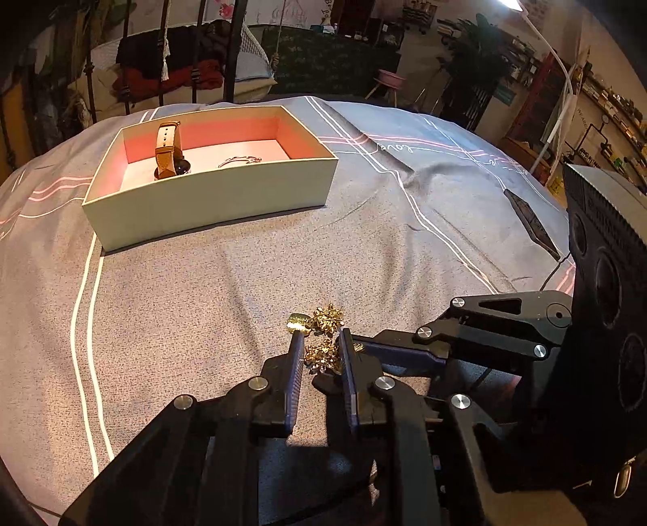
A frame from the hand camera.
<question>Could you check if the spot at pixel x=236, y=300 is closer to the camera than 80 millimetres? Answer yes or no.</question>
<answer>No.</answer>
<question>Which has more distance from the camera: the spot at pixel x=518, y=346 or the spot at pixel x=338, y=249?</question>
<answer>The spot at pixel x=338, y=249.</answer>
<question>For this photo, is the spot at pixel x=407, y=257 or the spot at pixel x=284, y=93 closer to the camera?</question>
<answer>The spot at pixel x=407, y=257.</answer>
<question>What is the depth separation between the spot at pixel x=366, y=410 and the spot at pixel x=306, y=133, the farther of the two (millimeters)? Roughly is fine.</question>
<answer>143 millimetres.</answer>
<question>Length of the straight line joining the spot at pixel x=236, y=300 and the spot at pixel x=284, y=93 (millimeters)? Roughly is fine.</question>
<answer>2486 millimetres.</answer>
